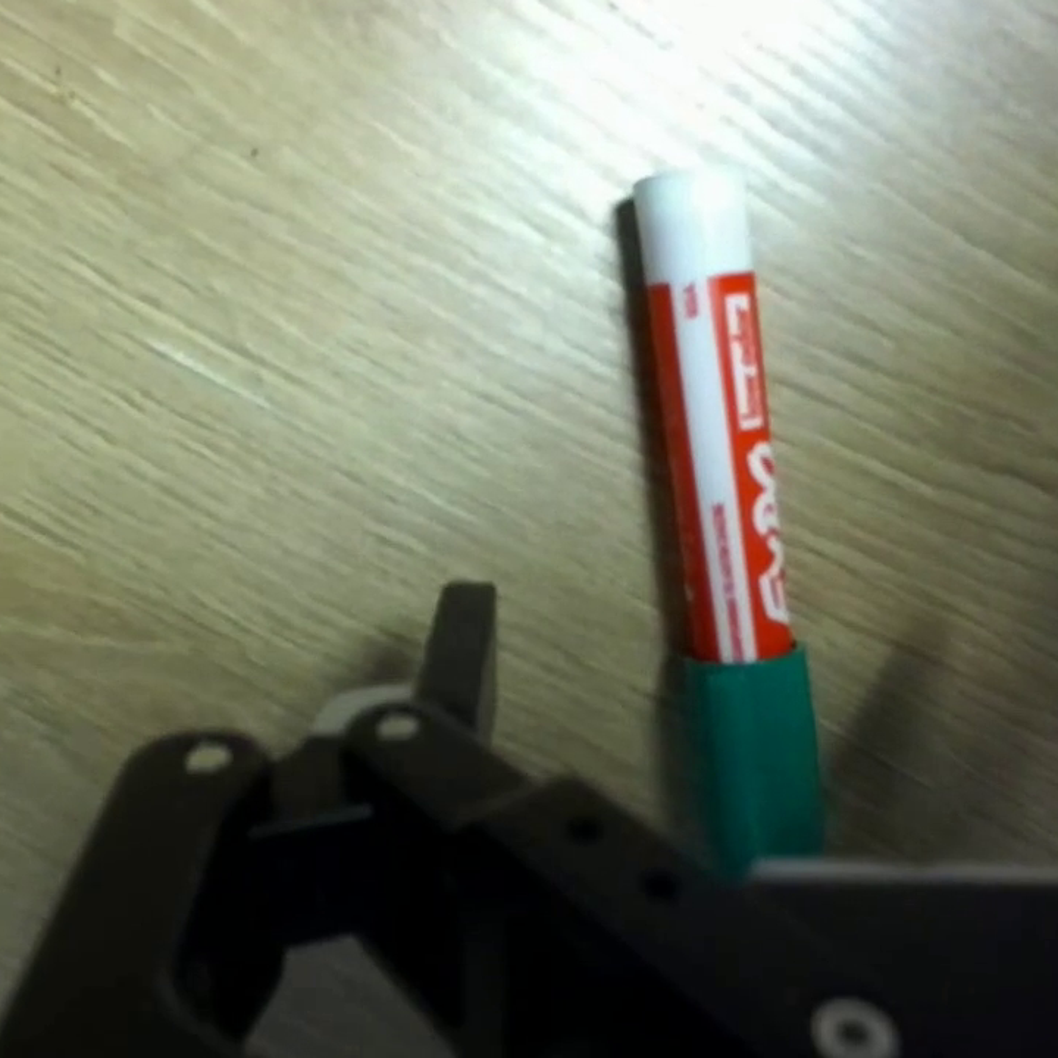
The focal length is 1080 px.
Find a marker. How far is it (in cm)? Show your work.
Location: (744, 666)
Edges: (678, 526), (779, 512)
Size in pixels = √((779 − 678)² + (526 − 512)²) = 102 px
Actual size ≈ 1.7 cm
Depth = focal length × actual size ÷ size in pixels = 1080 × 1.7 ÷ 102 = 18.0 cm
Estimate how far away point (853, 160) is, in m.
0.194
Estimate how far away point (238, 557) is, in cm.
19.2
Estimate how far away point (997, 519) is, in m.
0.206
